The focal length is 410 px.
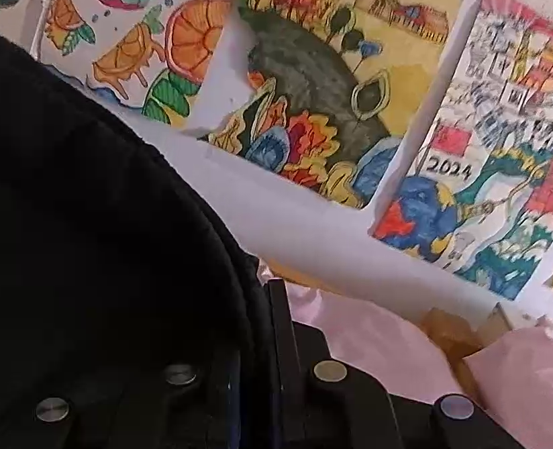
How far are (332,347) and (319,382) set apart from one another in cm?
32.1

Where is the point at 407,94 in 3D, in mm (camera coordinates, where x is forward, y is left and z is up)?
(440, -154, 148)

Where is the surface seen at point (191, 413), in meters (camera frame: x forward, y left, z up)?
(0.069, 0.015, -0.036)

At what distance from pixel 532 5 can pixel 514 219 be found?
27.9cm

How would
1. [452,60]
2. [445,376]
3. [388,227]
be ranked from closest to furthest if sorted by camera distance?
[445,376], [452,60], [388,227]

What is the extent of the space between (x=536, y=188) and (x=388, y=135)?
0.726 ft

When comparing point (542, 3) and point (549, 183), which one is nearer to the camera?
point (542, 3)

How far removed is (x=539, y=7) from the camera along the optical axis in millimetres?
377

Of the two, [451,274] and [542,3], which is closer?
[542,3]

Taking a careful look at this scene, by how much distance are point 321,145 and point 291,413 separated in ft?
1.439

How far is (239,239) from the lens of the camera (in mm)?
542

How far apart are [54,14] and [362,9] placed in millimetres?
408

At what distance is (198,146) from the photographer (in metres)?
0.502

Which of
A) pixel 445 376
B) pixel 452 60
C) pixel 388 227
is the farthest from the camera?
pixel 388 227

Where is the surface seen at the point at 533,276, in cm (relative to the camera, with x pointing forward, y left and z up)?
(50.5, -37.4, -8.4)

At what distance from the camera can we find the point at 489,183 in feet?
1.536

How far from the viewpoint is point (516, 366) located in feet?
1.191

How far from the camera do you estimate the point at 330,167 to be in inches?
19.37

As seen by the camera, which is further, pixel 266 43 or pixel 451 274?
pixel 451 274

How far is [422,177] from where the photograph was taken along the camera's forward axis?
0.477 metres

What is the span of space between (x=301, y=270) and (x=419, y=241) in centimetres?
16.1

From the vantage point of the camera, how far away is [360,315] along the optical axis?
43.2 centimetres

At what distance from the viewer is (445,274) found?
0.521 m
